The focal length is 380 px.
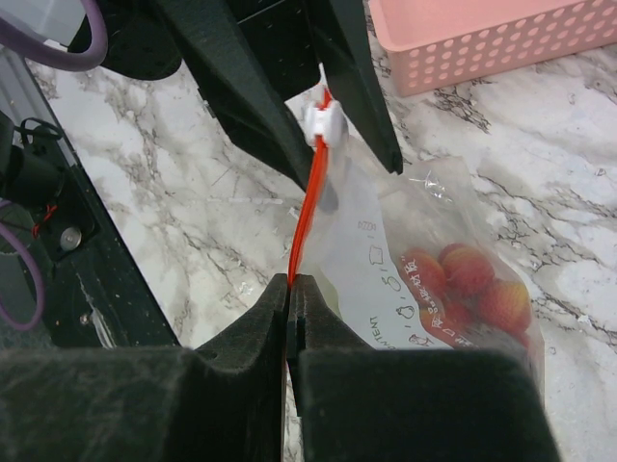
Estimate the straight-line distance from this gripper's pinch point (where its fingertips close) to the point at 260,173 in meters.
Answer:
0.287

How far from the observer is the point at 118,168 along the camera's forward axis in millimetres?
471

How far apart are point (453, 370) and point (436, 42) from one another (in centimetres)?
34.7

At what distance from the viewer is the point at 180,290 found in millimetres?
405

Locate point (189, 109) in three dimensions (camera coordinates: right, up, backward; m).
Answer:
(-0.150, 0.153, -0.468)

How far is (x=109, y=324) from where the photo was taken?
41.3 centimetres

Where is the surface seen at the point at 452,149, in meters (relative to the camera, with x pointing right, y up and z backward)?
(0.141, 0.083, -0.375)

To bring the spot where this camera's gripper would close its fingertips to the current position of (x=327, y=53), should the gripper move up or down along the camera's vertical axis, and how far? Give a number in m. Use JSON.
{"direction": "up", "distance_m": 0.098}

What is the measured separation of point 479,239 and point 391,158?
0.222 metres

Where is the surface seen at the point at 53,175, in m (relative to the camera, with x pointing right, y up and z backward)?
(-0.315, 0.070, -0.460)

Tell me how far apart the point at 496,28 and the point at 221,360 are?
35.6 centimetres

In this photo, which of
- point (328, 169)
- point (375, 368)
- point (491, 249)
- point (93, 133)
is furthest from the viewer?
point (93, 133)

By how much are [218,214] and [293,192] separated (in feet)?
0.289

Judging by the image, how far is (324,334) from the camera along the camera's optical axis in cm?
8.5

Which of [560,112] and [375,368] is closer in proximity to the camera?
[375,368]

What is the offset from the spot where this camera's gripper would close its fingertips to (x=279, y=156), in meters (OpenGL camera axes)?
(-0.008, 0.054, -0.029)

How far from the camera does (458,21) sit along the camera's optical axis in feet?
1.340

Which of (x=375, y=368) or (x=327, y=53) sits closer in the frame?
(x=375, y=368)

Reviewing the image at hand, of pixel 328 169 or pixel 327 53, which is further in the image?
pixel 327 53

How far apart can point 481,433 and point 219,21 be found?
0.490 feet

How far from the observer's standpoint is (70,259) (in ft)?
1.469

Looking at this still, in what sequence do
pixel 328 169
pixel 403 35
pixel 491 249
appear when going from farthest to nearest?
pixel 403 35 → pixel 491 249 → pixel 328 169

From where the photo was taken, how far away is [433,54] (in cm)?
33.7

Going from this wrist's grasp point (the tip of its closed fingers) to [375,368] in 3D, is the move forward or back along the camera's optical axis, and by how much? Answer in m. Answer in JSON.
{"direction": "back", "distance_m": 0.116}

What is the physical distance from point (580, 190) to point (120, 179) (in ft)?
1.625

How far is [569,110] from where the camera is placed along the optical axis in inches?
14.09

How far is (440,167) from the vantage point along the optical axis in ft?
1.217
